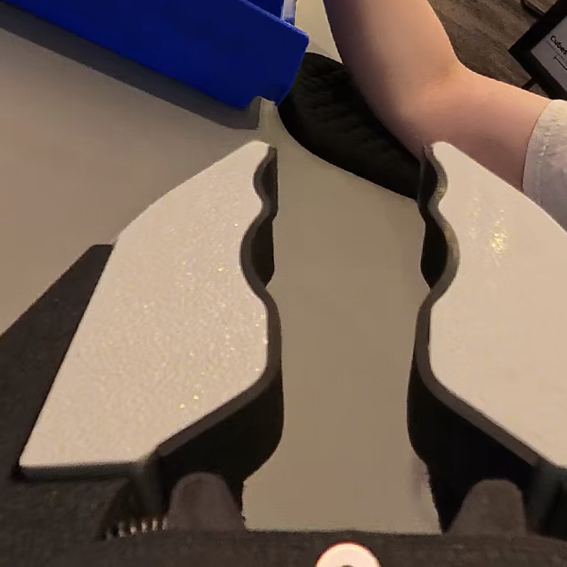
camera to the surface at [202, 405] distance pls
74 millimetres, roughly.

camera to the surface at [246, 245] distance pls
96 millimetres, roughly.

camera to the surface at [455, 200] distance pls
102 millimetres, roughly.

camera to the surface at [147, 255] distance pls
95 millimetres, roughly.

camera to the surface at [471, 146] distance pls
480 millimetres, roughly.

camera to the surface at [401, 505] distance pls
378 millimetres, roughly.

